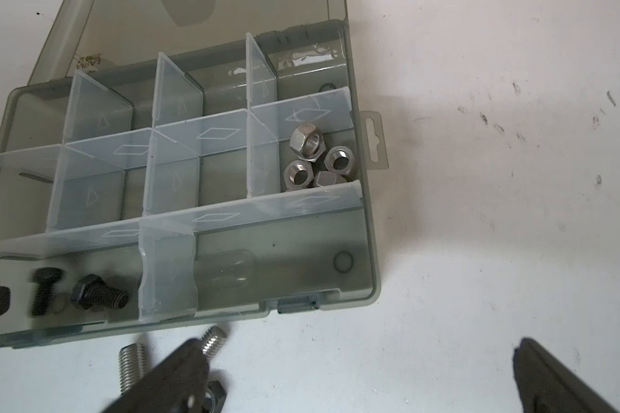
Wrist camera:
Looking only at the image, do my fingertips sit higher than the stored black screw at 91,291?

No.

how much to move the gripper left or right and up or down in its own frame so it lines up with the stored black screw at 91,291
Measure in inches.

Go 8.1 in left and 3.6 in down.

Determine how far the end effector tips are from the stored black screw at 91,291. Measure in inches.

I'd put it at 10.1 in.

